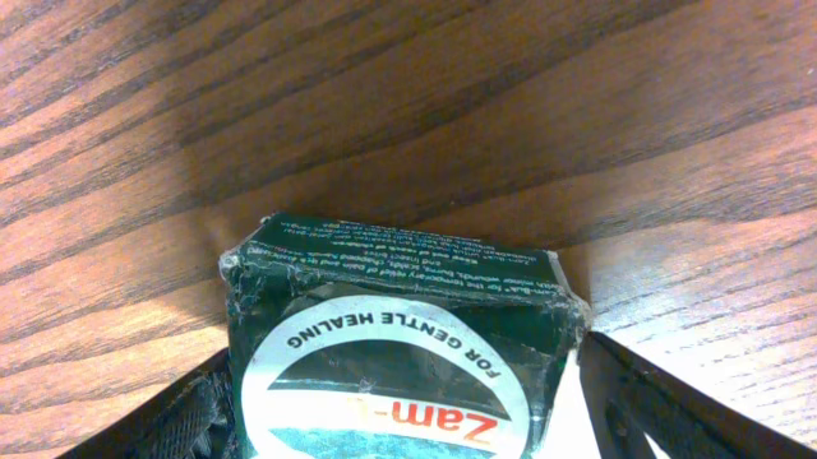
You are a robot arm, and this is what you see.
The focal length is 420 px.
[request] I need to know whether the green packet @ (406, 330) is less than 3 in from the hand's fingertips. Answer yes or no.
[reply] Yes
